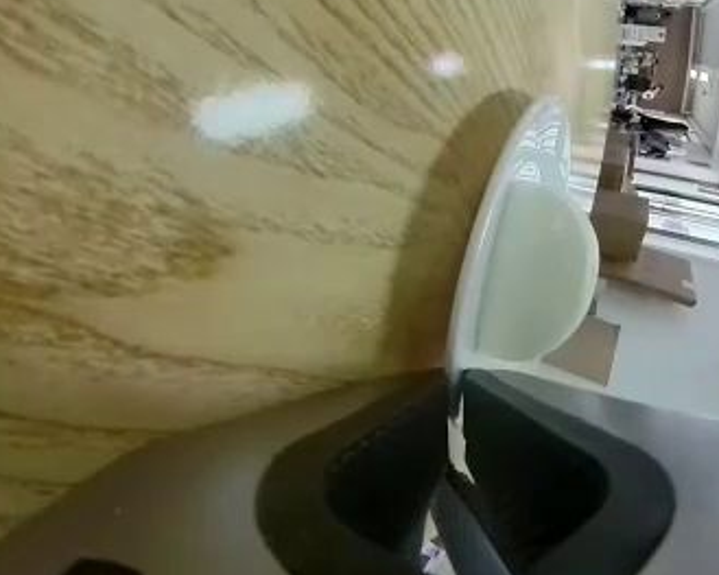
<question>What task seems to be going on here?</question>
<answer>The gripper seems to be gripping the rim of a plate that has a pale rounded object on it.</answer>
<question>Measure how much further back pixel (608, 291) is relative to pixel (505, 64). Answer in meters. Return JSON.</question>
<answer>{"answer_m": 2.192}</answer>
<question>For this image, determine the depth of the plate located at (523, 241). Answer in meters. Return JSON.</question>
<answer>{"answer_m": 0.118}</answer>
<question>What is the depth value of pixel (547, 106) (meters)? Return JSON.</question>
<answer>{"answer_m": 0.106}</answer>
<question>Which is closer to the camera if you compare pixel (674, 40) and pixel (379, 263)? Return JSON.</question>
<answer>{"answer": "pixel (379, 263)"}</answer>
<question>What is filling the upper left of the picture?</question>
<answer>It is a shiny surface with a wood-grain pattern, like a tabletop.</answer>
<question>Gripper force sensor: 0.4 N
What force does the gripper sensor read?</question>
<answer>0.4 N</answer>
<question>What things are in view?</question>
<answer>A plate, a pale rounded object, a wood-grain surface, brown boxes and black gripper fingers</answer>
